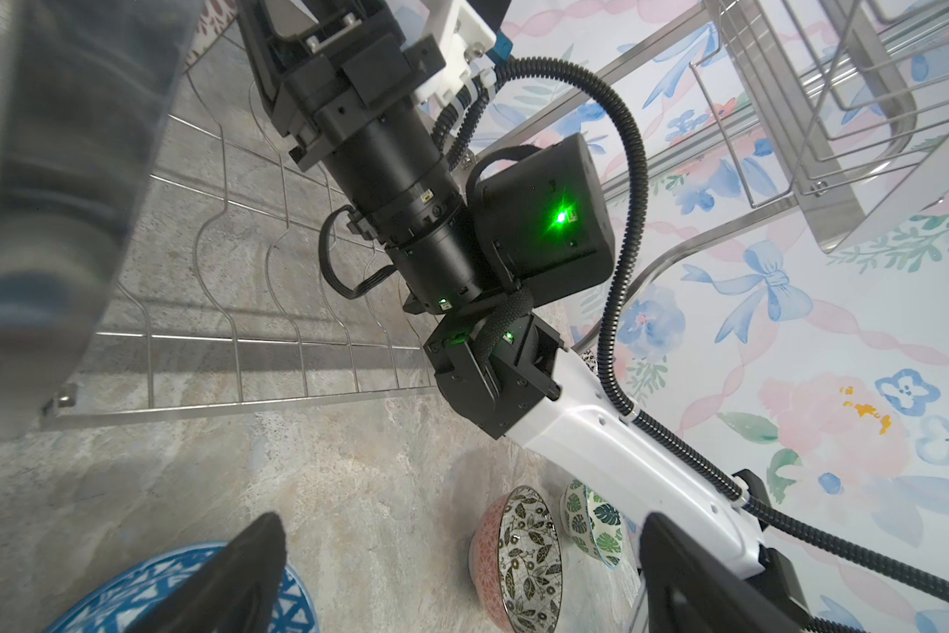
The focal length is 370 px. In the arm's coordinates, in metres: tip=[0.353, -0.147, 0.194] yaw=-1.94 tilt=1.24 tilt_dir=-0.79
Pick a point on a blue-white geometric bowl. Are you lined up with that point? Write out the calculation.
Blue-white geometric bowl: pixel (153, 578)
Where the gripper would land if it went straight down: (185, 558)
Offset right in the picture ~ -0.026 m
Offset up in the picture ~ -0.009 m
Picture right, in the arm's axes = (cos(yaw), sin(yaw)) = (cos(-1.94), sin(-1.94)) = (-0.361, -0.933)
Picture up, in the arm's axes = (-sin(yaw), cos(yaw)) = (0.933, -0.361)
Move = offset right * picture right + offset up * picture up = -0.026 * (-0.361, -0.933) + (-0.009) * (0.933, -0.361) = (0.001, 0.028) m
New position = tip + move = (0.353, -0.147) + (0.001, 0.028) = (0.354, -0.119) m
Length of the move = sqrt(0.001**2 + 0.028**2) = 0.028 m
Lined up (within 0.02 m)? 0.028 >= 0.02, so no
